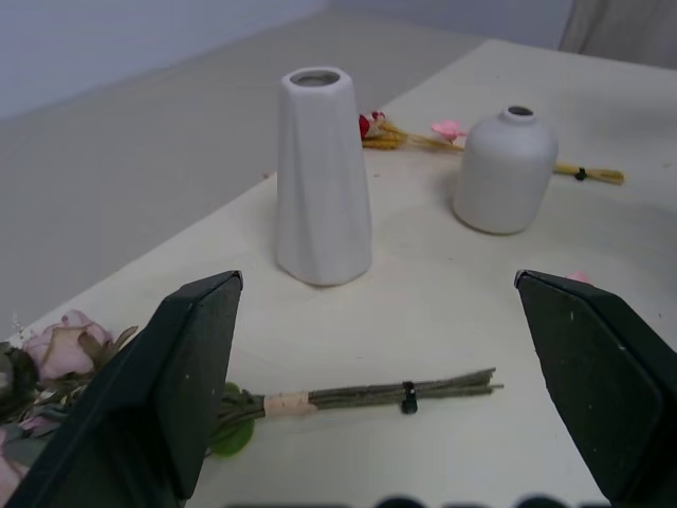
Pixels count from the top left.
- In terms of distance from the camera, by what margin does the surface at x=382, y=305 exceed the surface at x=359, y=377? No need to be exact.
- 4 cm.
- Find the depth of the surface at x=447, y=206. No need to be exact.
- 38 cm.
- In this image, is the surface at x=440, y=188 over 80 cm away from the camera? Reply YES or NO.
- NO.
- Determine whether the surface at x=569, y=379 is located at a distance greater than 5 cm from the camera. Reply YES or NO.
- YES.
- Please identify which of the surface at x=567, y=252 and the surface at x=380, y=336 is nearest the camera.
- The surface at x=380, y=336.
